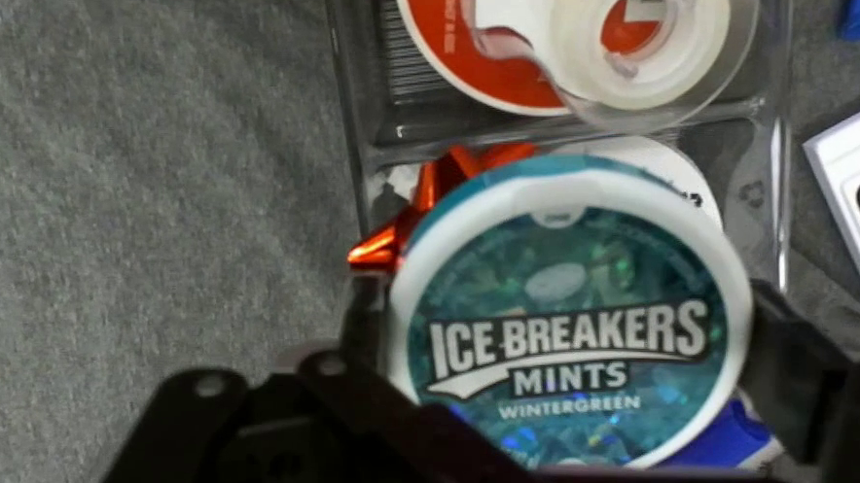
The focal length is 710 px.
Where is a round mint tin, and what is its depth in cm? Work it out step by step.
Pixel: (573, 296)
Endpoints: (422, 221), (726, 402)
Span in the image = √((726 − 422)² + (402 − 221)²) = 354 px
Physical span ≈ 7.7 cm
Distance from the camera = focal length × physical span / span in the image = 710 × 7.7 / 354 = 15.4 cm
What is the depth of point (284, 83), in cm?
25.6
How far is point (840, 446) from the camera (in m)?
0.09
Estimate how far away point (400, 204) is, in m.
0.24
